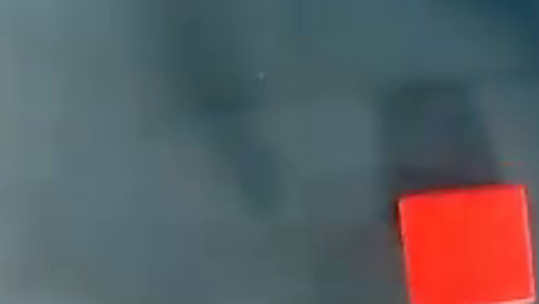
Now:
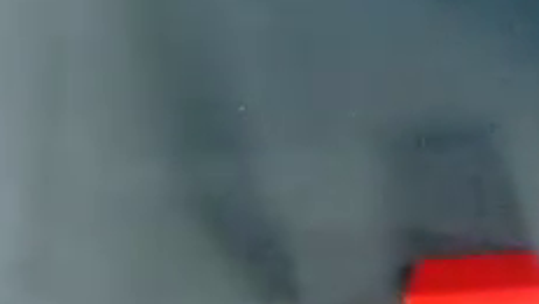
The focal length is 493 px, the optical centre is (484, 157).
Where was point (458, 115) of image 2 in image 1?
[438, 75]
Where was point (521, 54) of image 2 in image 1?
[487, 26]
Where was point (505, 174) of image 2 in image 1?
[478, 121]
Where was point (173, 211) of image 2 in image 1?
[197, 165]
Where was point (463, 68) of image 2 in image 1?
[441, 38]
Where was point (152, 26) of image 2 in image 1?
[181, 11]
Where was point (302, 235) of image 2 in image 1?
[310, 178]
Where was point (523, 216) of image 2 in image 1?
[495, 156]
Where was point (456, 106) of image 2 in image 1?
[436, 67]
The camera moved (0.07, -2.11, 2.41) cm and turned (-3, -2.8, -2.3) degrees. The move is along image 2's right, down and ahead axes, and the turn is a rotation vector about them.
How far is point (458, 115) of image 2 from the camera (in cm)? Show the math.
In image 1: (438, 75)
Lens distortion: small
With the camera's turn undone = (438, 75) rotated by (3, 2.8, 2.3) degrees = (466, 47)
Shift in y = 47 - 115 = -68 px
Pixels from centre = 47 - 157 = -110 px
Depth = (focal length * move down - pixels from centre * move ahead) / shift = (493 * (-2.11) - (-110) * 2.41) / (-68) = (-1040.23 - (-265.1)) / (-68) = -775.13 / (-68) = 11.4 cm
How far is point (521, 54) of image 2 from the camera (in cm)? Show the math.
In image 1: (487, 26)
Lens distortion: small
With the camera's turn undone = (487, 26) rotated by (3, 2.8, 2.3) degrees = (517, -2)
Shift in y = -2 - 54 = -56 px
Pixels from centre = -2 - 157 = -159 px
Depth = (focal length * move down - pixels from centre * move ahead) / shift = (493 * (-2.11) - (-159) * 2.41) / (-56) = (-1040.23 - (-383.19)) / (-56) = -657.04 / (-56) = 11.7 cm
